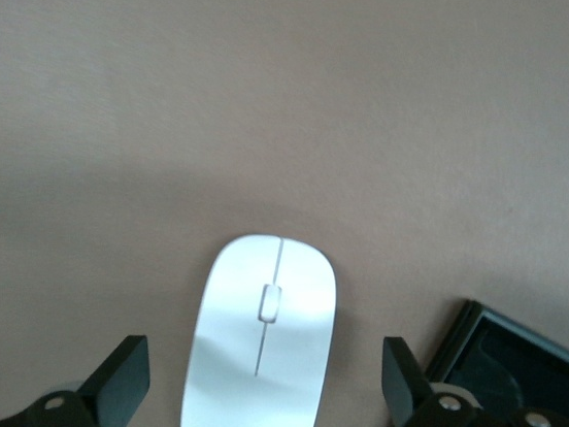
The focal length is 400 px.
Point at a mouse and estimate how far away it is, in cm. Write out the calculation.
Location: (257, 369)
Edges: (193, 339), (326, 363)
Span in pixels = sqrt((326 - 193)^2 + (363 - 339)^2) = 135 px
Physical span: about 5.5 cm
Depth = focal length * physical span / span in pixels = 400 * 5.5 / 135 = 16.3 cm
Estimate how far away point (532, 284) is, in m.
0.182
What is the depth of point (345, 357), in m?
0.185
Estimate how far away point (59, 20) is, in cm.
18.3
